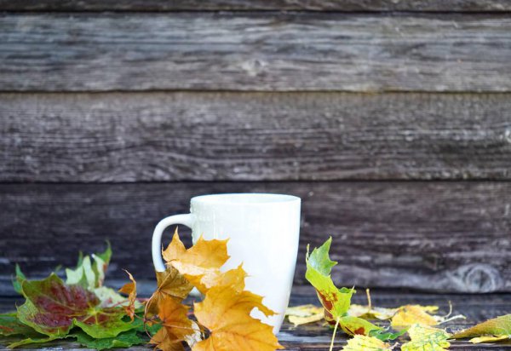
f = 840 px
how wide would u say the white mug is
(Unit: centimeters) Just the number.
10

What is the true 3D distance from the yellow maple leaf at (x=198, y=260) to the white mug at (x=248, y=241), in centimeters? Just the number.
5

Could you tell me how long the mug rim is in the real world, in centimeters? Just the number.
10

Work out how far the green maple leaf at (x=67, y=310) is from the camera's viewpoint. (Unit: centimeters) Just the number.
71

